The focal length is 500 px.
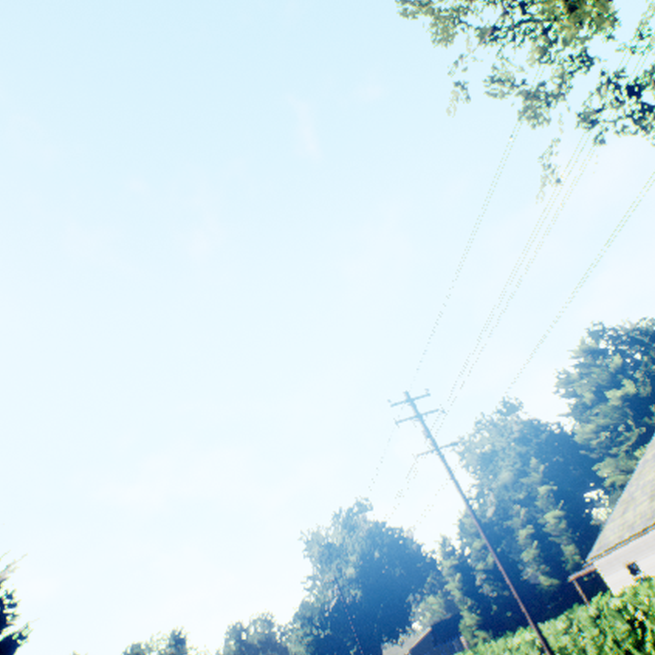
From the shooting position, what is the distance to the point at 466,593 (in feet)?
154

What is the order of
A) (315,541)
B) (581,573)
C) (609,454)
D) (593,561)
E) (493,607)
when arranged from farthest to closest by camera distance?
1. (315,541)
2. (609,454)
3. (493,607)
4. (581,573)
5. (593,561)

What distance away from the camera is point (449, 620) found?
5790cm

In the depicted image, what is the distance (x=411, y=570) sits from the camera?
2779 inches

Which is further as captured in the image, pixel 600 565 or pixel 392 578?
pixel 392 578

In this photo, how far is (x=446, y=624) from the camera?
187 ft

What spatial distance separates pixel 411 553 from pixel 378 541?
4.90m

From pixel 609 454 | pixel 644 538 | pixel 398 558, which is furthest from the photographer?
pixel 398 558

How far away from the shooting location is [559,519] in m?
51.8

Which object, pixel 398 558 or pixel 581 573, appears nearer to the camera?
pixel 581 573

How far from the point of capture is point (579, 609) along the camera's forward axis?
15.0 metres

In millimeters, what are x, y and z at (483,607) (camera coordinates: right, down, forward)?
(15319, 27604, 45633)

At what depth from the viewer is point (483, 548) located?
50162mm

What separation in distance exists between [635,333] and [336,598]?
2389 inches

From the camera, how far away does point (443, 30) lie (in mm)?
17976

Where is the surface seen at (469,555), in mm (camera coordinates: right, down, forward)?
(21215, 34176, 70175)

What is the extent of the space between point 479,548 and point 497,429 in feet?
60.4

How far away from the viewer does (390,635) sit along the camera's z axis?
5544 centimetres

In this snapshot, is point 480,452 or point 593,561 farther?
point 480,452

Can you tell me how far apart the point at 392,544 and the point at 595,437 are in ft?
96.3

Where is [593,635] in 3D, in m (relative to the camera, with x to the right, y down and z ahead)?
(8.32, 9.67, 14.44)

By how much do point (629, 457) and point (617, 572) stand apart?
100ft

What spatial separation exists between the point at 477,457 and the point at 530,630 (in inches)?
2391
